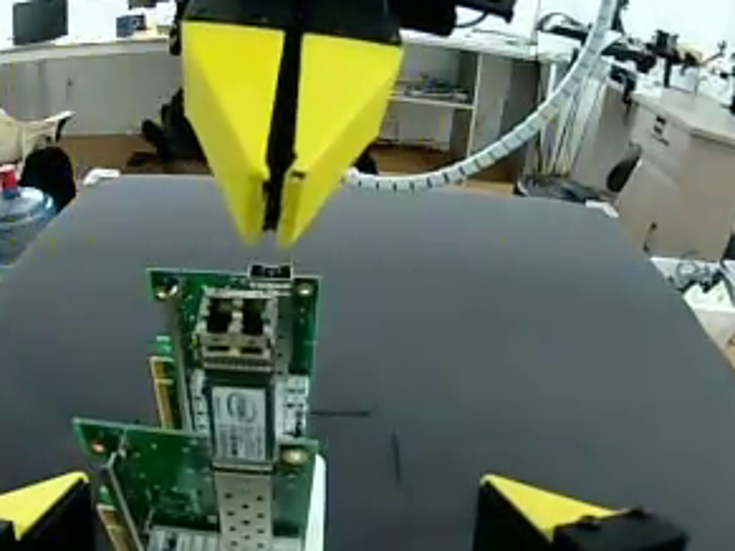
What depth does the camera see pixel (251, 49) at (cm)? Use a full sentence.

Pixel (251, 49) is at a depth of 10.8 centimetres.

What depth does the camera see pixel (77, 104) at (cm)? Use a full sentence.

Pixel (77, 104) is at a depth of 271.2 centimetres.

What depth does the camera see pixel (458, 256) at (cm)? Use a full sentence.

Pixel (458, 256) is at a depth of 52.3 centimetres.

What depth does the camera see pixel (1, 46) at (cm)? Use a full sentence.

Pixel (1, 46) is at a depth of 198.1 centimetres.

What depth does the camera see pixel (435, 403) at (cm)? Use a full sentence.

Pixel (435, 403) is at a depth of 35.5 centimetres.

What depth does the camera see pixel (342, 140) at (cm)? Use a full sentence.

Pixel (342, 140) is at a depth of 10.2 centimetres.

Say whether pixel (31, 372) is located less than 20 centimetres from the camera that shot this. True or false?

false

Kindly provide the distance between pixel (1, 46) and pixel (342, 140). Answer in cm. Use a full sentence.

The vector from pixel (1, 46) to pixel (342, 140) has a length of 280.5 centimetres.

